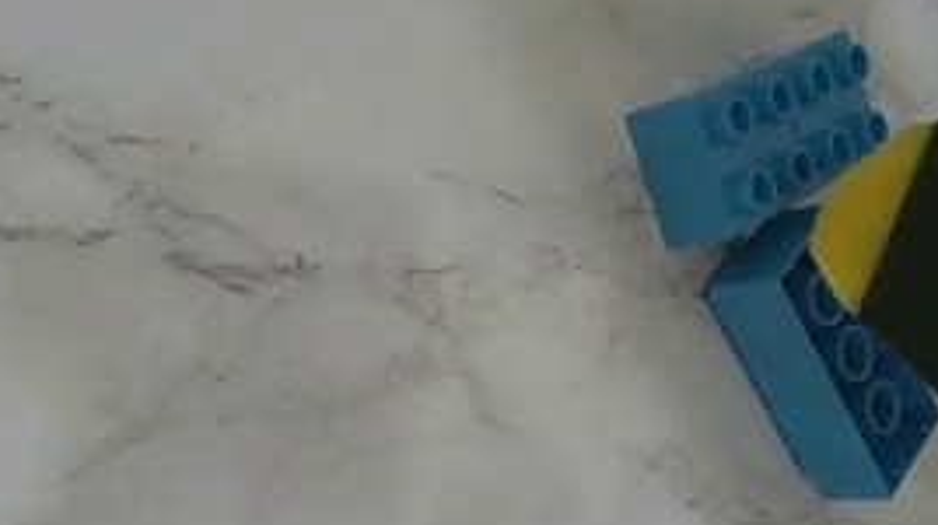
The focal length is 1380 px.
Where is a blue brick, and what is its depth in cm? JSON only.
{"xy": [855, 411], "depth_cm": 31.5}
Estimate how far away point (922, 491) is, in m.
0.368
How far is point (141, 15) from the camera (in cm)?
22.6
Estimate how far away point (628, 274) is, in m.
0.299
